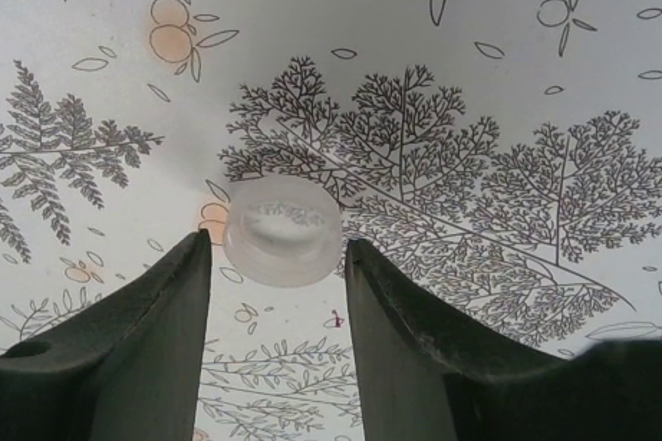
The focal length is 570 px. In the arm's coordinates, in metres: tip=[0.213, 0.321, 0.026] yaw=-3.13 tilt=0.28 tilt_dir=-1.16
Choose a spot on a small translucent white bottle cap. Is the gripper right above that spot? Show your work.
Small translucent white bottle cap: at (283, 234)
Spot straight below the gripper: (282, 220)
Error right in the image ≈ 0.001 m
Error up in the image ≈ -0.004 m
Image right, in the arm's axes = (cos(yaw), sin(yaw)) = (cos(-3.13), sin(-3.13)) = (-1.000, -0.012)
Image up, in the arm's axes = (-sin(yaw), cos(yaw)) = (0.012, -1.000)
Move = error right × image right + error up × image up = 0.001 × (-1.000, -0.012) + (-0.004) × (0.012, -1.000) = (-0.001, 0.004) m
Goal = tip + move = (0.213, 0.321) + (-0.001, 0.004) = (0.212, 0.325) m
Distance to move = √((-0.001)² + 0.004²) = 0.004 m
Lined up (within 0.02 m)? 0.004 < 0.02, so yes
